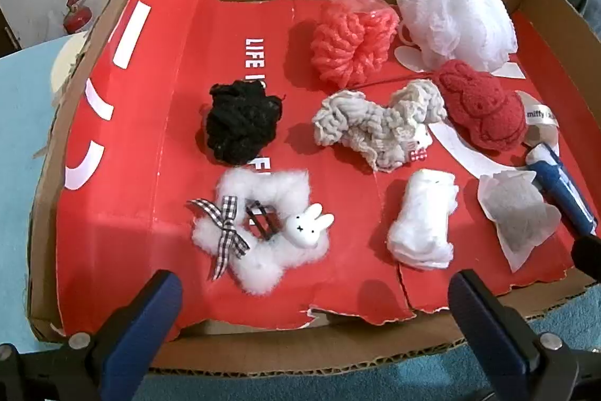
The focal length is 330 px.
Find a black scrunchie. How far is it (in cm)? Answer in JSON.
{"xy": [240, 122], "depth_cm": 14.9}
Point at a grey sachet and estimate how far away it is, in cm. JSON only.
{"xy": [520, 215], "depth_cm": 16.0}
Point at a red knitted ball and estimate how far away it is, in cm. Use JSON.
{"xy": [481, 112], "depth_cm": 17.7}
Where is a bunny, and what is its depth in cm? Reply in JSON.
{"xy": [261, 231], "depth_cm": 14.3}
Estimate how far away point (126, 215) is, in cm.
13.0
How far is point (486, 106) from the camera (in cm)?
17.5
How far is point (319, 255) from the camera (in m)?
0.146
